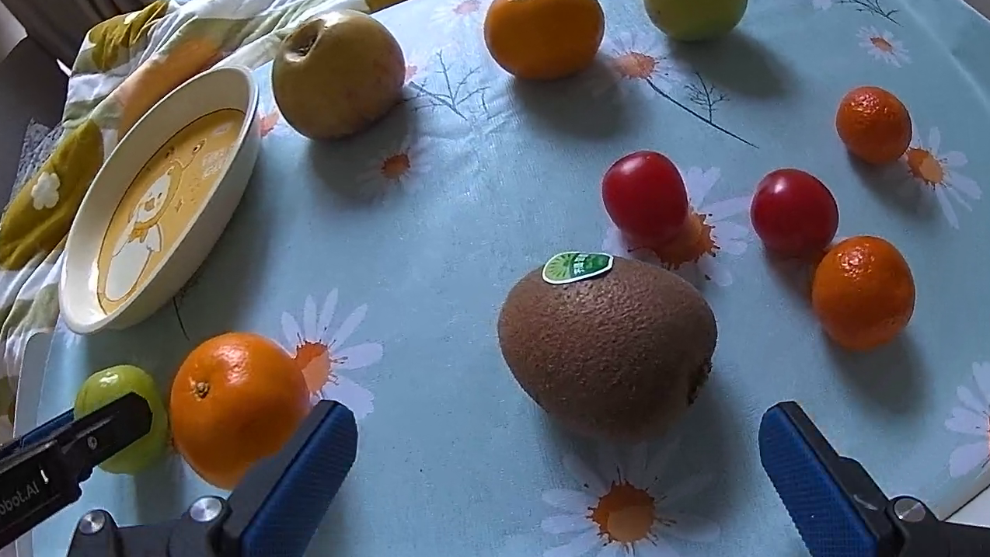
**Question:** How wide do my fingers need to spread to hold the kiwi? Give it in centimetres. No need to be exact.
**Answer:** 6

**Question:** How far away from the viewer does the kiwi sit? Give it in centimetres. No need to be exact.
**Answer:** 12

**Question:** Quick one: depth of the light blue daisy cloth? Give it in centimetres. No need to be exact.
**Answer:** 13

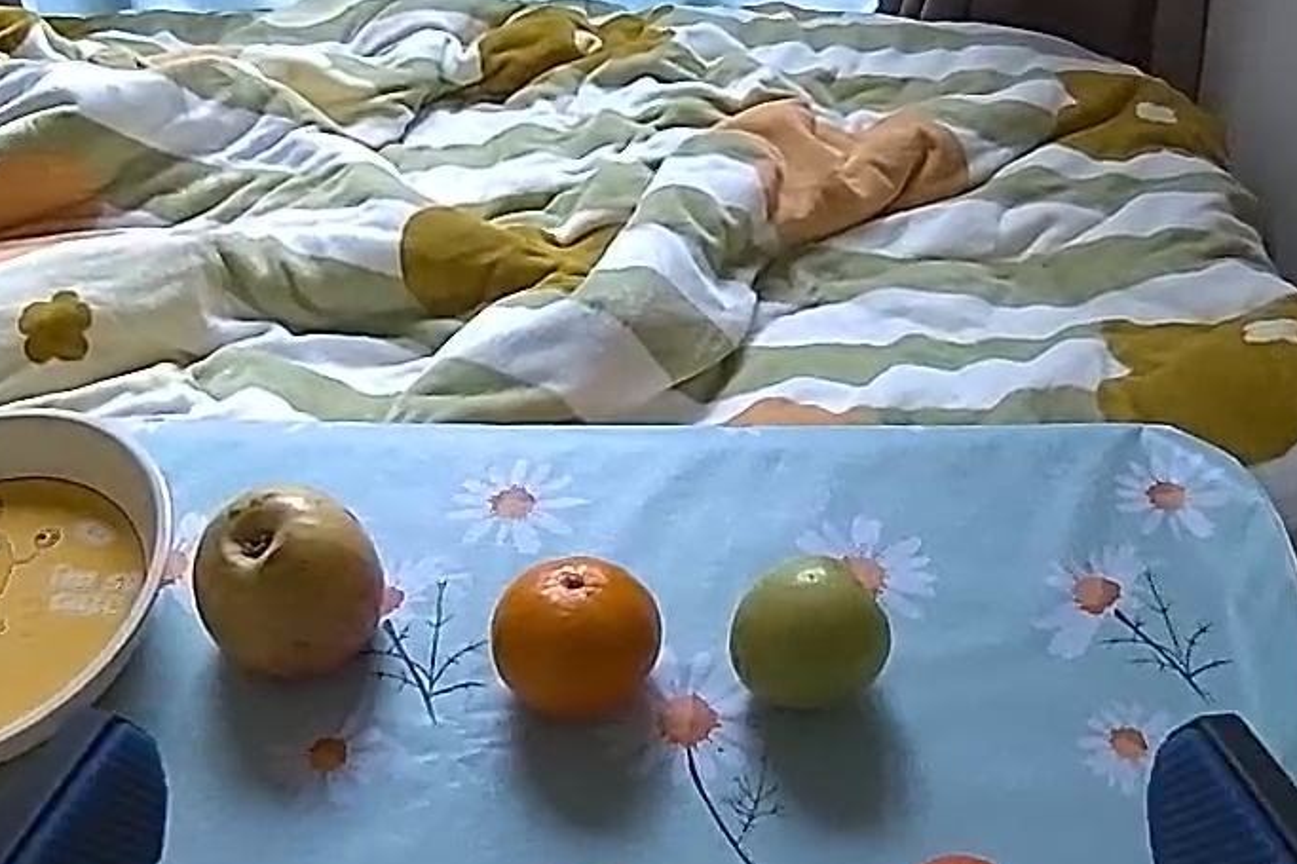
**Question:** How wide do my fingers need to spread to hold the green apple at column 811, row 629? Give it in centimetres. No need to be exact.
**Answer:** 5

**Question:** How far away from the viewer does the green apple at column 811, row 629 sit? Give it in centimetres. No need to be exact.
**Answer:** 38

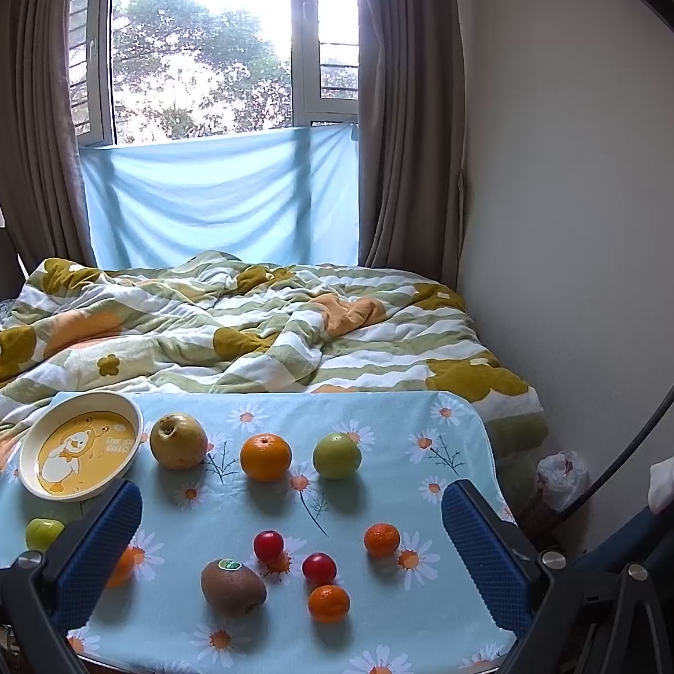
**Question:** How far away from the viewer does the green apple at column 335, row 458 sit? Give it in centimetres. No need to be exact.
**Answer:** 39

